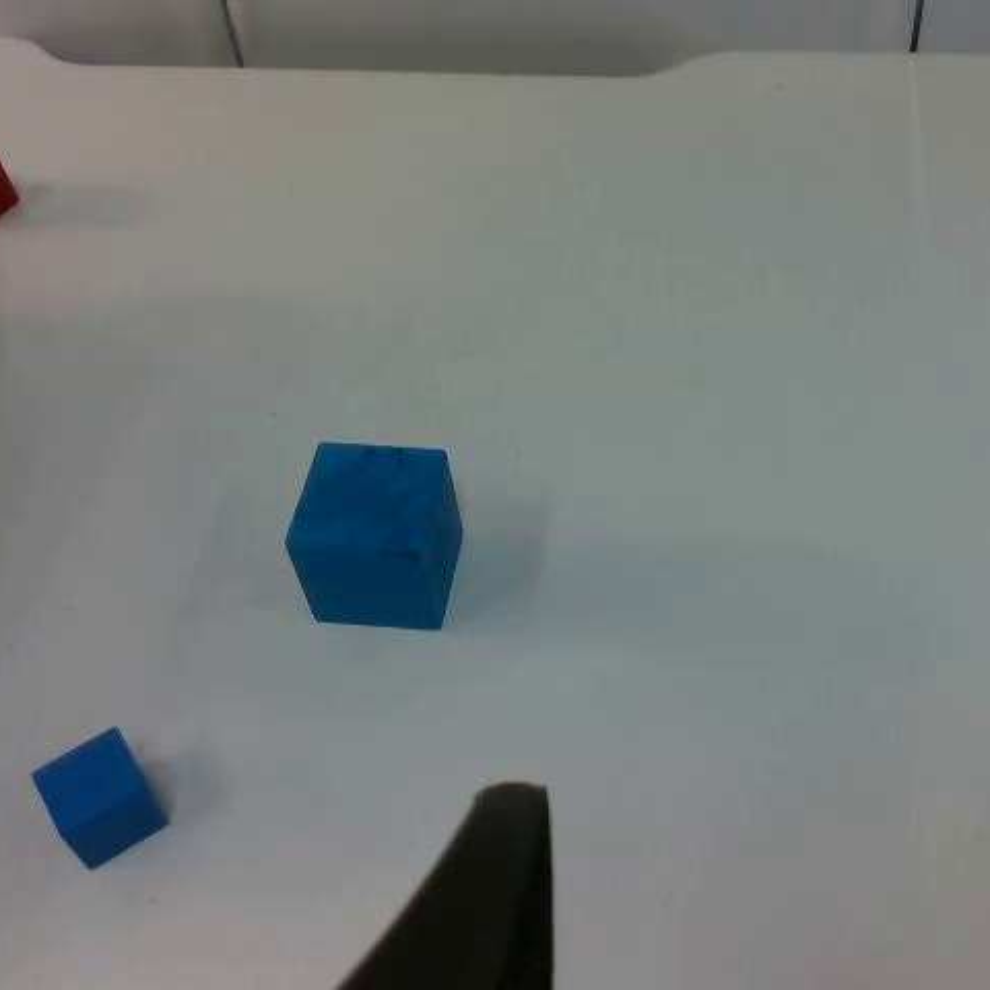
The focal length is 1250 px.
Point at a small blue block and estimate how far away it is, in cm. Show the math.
Position in the image: (97, 797)
Endpoints: (72, 751), (128, 847)
Size in the image = √((128 − 72)² + (847 − 751)²) = 111 px
True size ≈ 3.7 cm
Distance from the camera = focal length × true size / size in the image = 1250 × 3.7 / 111 = 41.7 cm
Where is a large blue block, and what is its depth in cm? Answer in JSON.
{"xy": [372, 537], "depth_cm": 43.8}
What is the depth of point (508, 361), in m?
0.565
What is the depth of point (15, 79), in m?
0.737
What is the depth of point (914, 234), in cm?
61.1
